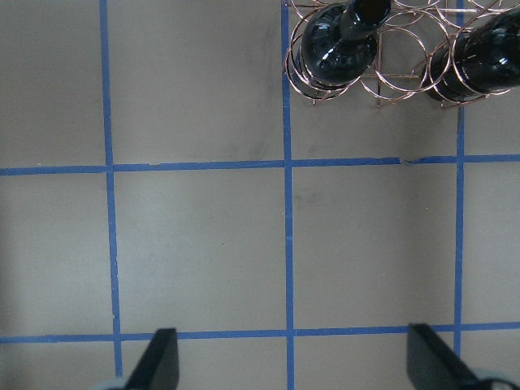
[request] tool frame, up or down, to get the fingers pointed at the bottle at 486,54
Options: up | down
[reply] up
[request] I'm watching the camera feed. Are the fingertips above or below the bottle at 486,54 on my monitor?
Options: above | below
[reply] below
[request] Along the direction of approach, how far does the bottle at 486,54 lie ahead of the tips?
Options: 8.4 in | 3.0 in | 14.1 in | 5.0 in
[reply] 8.4 in
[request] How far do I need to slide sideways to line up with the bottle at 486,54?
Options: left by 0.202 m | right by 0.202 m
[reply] right by 0.202 m
